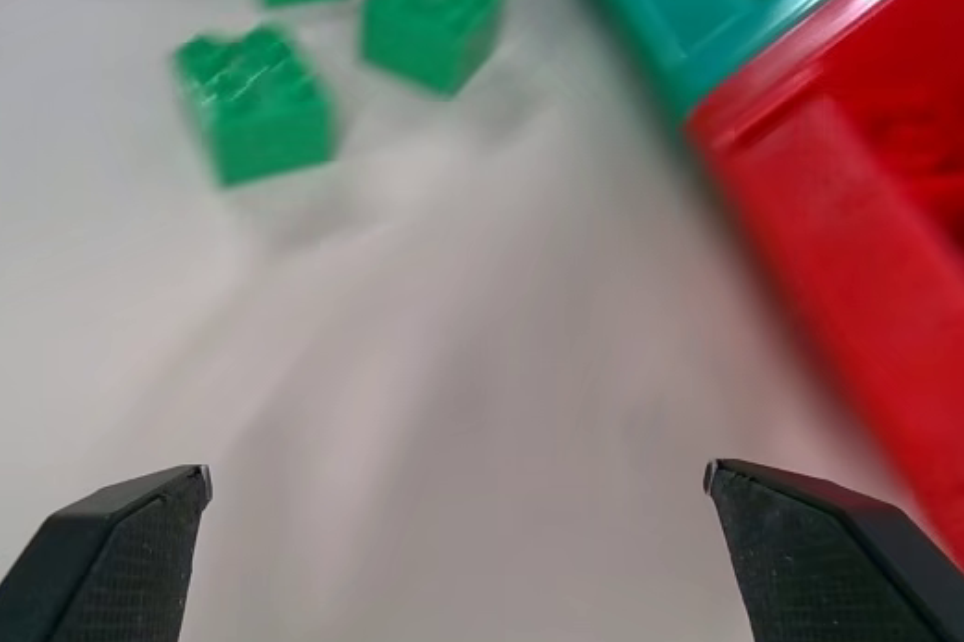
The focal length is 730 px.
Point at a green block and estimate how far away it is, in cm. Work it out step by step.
Location: (263, 113)
Endpoints: (237, 40), (281, 171)
Span in pixels = √((281 − 237)² + (171 − 40)²) = 138 px
Actual span ≈ 3.3 cm
Depth = focal length × actual span / span in pixels = 730 × 3.3 / 138 = 17.5 cm
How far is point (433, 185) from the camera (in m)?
0.202
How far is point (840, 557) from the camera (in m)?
0.074
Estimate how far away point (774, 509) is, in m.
0.088
